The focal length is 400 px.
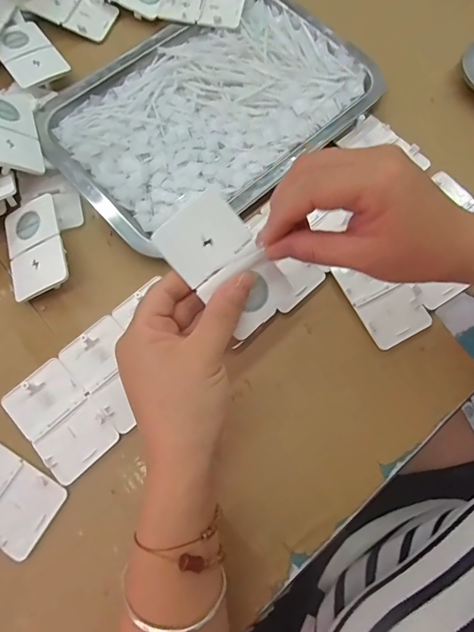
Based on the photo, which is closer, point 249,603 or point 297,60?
point 249,603

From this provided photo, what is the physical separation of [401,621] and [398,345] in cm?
19.0

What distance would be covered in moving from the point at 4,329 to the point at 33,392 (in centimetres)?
6.4

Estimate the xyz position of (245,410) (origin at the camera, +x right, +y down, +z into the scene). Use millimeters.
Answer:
(7, 74, 321)

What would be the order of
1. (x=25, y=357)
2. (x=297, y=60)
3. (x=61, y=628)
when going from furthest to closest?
(x=297, y=60)
(x=25, y=357)
(x=61, y=628)

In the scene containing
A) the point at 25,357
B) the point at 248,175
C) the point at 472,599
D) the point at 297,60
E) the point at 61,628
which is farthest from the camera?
the point at 297,60

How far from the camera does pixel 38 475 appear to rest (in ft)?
0.986

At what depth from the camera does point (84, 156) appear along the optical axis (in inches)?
14.82

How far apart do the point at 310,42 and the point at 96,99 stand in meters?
0.230

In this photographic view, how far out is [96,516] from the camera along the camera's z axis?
298mm

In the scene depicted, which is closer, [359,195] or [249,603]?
[359,195]

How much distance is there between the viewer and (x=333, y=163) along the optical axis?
205 mm

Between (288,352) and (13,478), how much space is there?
0.745 ft

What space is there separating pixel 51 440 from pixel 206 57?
385mm

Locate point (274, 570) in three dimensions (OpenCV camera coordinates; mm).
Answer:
(26, 179, 286)

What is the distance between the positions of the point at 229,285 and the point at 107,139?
0.234 metres

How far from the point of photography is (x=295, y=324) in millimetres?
340

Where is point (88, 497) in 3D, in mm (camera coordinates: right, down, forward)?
(-109, 133, 301)

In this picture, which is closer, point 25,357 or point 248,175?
point 25,357

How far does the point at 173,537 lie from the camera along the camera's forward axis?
21.6 centimetres

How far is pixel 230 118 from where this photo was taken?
395 millimetres

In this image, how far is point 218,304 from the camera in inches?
9.33

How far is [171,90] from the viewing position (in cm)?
40.3
